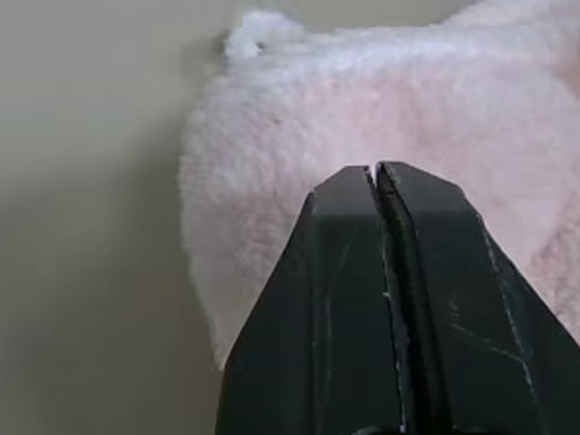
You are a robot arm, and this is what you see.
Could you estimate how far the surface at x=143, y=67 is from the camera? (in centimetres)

About 20.3 centimetres.

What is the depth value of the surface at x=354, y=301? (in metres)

About 0.068 metres.

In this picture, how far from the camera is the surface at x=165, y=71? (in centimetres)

About 20.3 centimetres.

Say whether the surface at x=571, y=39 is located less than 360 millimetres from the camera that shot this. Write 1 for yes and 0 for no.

1

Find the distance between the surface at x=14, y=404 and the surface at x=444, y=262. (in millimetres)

About 95 millimetres.

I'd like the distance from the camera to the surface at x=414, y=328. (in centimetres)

About 6.8 centimetres.

